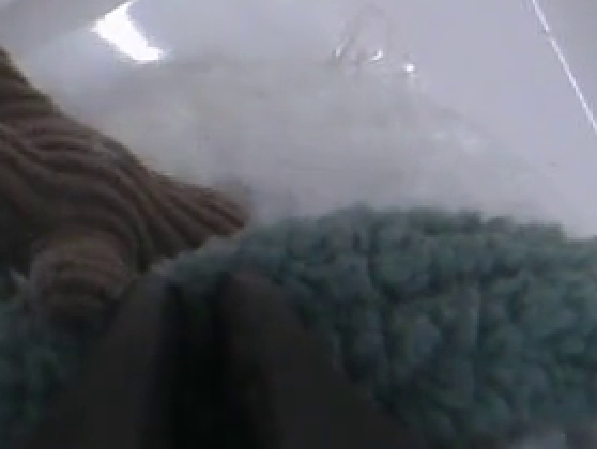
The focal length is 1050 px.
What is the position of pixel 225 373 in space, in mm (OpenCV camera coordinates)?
(-7, 14, 101)

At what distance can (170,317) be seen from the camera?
105 millimetres

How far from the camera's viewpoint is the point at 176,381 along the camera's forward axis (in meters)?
0.10

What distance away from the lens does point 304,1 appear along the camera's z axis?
0.26 meters

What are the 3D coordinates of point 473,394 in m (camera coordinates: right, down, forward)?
(0.019, 0.018, 0.123)

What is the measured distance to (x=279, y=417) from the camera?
0.283ft

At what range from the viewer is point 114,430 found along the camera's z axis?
0.274ft

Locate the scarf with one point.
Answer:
(480, 313)

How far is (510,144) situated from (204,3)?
0.282ft

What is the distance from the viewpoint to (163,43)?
0.26m

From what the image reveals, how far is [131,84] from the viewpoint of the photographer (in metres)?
0.26

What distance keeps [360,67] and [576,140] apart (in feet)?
0.19

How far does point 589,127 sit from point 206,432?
19.5 cm

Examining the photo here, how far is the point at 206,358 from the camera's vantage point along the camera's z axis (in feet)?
0.37

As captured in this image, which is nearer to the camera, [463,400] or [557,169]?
[463,400]
